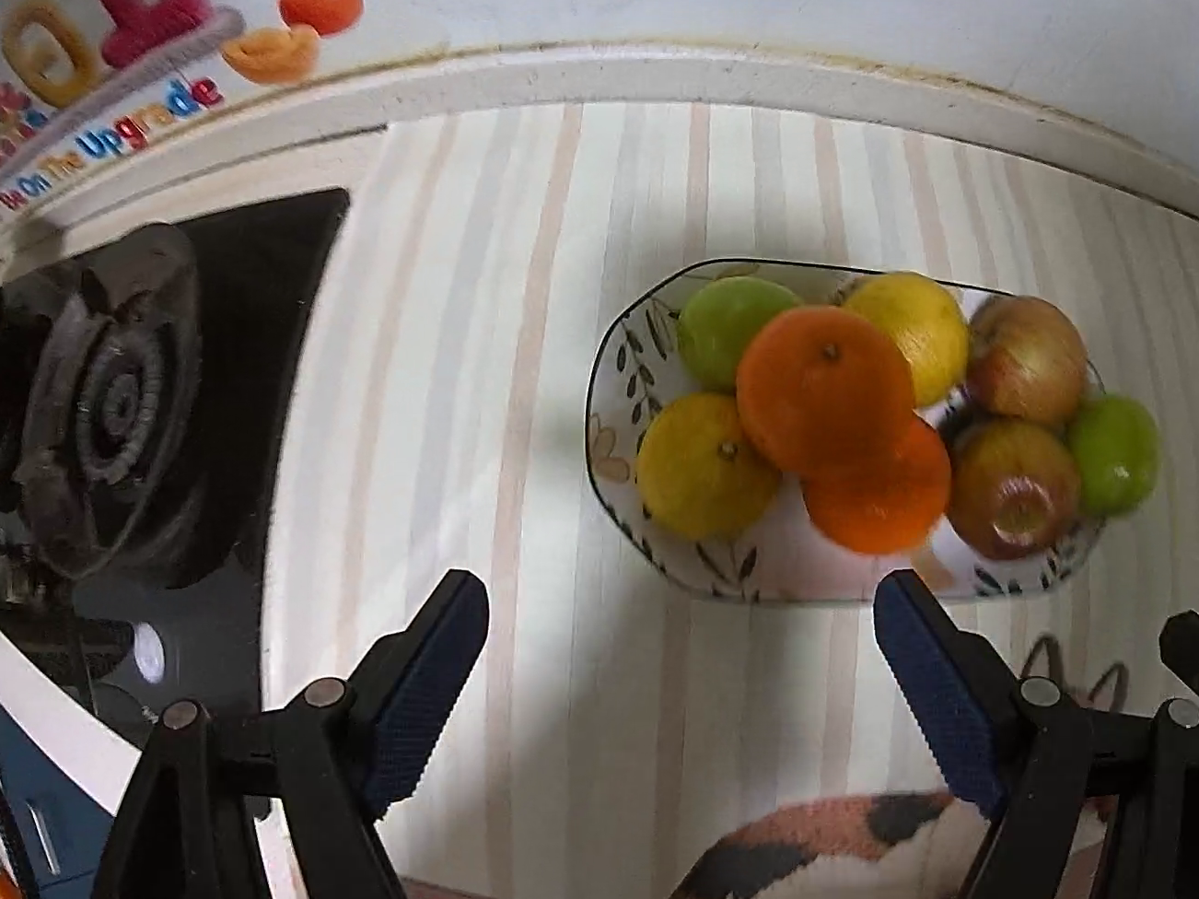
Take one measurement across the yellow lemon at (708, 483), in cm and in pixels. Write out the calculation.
Physical span ≈ 5.7 cm
Edges: (664, 409), (739, 534)
Span in pixels = √((739 − 664)² + (534 − 409)²) = 146 px
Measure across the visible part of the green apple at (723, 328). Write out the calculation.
Physical span ≈ 5.0 cm
Edges: (690, 371), (762, 279)
Span in pixels = √((762 − 690)² + (371 − 279)²) = 117 px
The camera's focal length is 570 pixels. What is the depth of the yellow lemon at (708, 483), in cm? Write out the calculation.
Depth = focal length × physical span ÷ span in pixels = 570 × 5.7 ÷ 146 = 22.3 cm
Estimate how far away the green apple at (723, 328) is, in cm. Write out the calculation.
Depth = focal length × physical span ÷ span in pixels = 570 × 5.0 ÷ 117 = 24.4 cm
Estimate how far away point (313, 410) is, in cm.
27.0
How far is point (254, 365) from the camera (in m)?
0.273
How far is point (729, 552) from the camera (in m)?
0.243
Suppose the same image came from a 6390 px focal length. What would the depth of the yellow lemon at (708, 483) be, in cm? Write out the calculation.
Depth = focal length × physical span ÷ span in pixels = 6390 × 5.7 ÷ 146 = 249.5 cm
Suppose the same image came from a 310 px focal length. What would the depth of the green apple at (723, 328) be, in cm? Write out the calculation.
Depth = focal length × physical span ÷ span in pixels = 310 × 5.0 ÷ 117 = 13.2 cm
